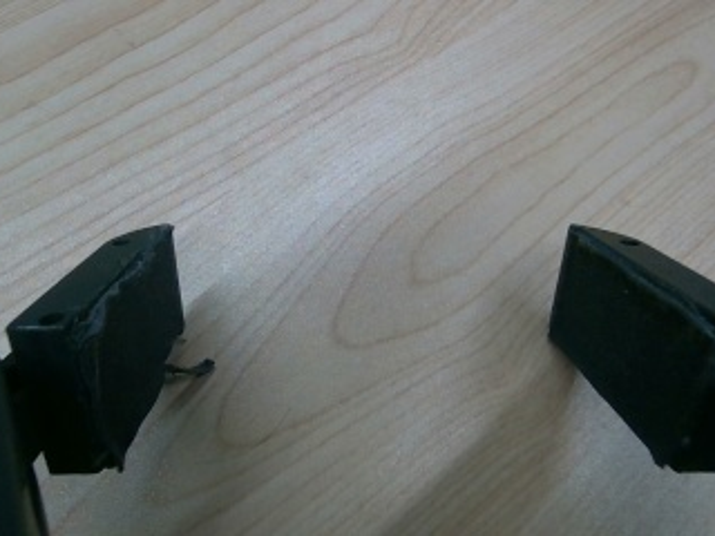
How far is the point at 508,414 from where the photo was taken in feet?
0.312

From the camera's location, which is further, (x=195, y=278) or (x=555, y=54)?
(x=555, y=54)

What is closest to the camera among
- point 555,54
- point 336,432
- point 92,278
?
point 92,278

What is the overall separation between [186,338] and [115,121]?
6.2 centimetres

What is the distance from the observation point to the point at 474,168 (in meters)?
0.119

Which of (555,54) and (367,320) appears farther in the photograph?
(555,54)

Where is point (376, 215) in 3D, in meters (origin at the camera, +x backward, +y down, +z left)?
(-0.112, -0.012, -0.004)

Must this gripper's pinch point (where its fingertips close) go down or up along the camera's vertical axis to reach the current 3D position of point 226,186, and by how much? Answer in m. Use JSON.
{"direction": "up", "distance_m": 0.026}

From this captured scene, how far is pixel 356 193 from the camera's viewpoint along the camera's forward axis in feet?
0.375

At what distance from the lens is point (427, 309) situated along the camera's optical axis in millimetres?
103

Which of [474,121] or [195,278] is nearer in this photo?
[195,278]

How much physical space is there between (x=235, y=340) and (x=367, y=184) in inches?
1.87

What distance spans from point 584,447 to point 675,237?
5.5 centimetres

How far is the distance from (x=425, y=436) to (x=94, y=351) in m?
0.060

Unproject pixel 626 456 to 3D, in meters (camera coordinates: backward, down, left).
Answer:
(-0.093, 0.035, -0.050)

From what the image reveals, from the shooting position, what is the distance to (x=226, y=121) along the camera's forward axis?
12.1cm

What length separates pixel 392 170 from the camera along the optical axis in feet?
0.385

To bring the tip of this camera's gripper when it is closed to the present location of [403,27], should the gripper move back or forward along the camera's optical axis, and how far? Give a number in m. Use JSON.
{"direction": "forward", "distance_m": 0.025}

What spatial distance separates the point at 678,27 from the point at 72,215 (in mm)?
172

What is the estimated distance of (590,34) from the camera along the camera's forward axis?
141mm

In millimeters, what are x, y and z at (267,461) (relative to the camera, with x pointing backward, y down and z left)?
(-89, 36, 17)

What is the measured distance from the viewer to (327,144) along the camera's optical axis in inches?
4.72

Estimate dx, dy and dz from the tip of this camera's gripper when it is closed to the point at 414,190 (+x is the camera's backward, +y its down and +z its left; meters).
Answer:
(-0.002, -0.025, -0.009)

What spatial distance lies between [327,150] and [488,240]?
44 millimetres

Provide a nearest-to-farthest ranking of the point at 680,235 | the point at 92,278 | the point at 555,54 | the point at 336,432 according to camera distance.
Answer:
1. the point at 92,278
2. the point at 336,432
3. the point at 680,235
4. the point at 555,54

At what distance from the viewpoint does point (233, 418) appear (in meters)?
0.092

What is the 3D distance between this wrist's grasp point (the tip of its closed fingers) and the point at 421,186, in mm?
28
